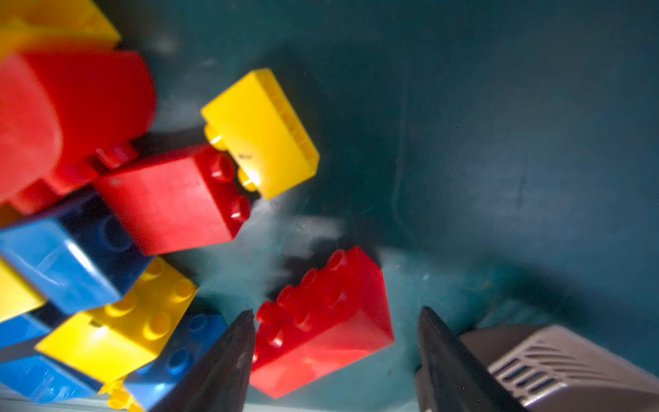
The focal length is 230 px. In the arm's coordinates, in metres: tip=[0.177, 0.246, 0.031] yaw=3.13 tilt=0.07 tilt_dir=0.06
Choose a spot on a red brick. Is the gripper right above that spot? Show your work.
Red brick: pixel (323, 323)
Spot straight below the gripper: (328, 325)
Gap right in the picture ≈ -0.001 m
Gap up in the picture ≈ 0.009 m
Picture right, in the arm's axes = (cos(yaw), sin(yaw)) = (cos(3.13), sin(3.13)) = (-1.000, 0.012)
Picture up, in the arm's axes = (-sin(yaw), cos(yaw)) = (-0.012, -1.000)
Move = gap right * picture right + gap up * picture up = -0.001 * (-1.000, 0.012) + 0.009 * (-0.012, -1.000) = (0.001, -0.009) m
Goal = tip + move = (0.177, 0.246) + (0.001, -0.009) = (0.178, 0.237) m
Distance to move = sqrt(0.001^2 + (-0.009)^2) = 0.009 m
Lined up (within 0.02 m)? 0.009 < 0.02, so yes
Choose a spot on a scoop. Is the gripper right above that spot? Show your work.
Scoop: pixel (556, 364)
Spot straight below the gripper: (328, 325)
Gap right in the picture ≈ 0.120 m
Gap up in the picture ≈ -0.044 m
Picture right, in the arm's axes = (cos(yaw), sin(yaw)) = (cos(3.13), sin(3.13)) = (-1.000, 0.012)
Picture up, in the arm's axes = (-sin(yaw), cos(yaw)) = (-0.012, -1.000)
Move = gap right * picture right + gap up * picture up = 0.120 * (-1.000, 0.012) + (-0.044) * (-0.012, -1.000) = (-0.119, 0.045) m
Goal = tip + move = (0.177, 0.246) + (-0.119, 0.045) = (0.058, 0.291) m
Distance to move = sqrt((-0.119)^2 + 0.045^2) = 0.127 m
Lined up (within 0.02 m)? 0.127 >= 0.02, so no
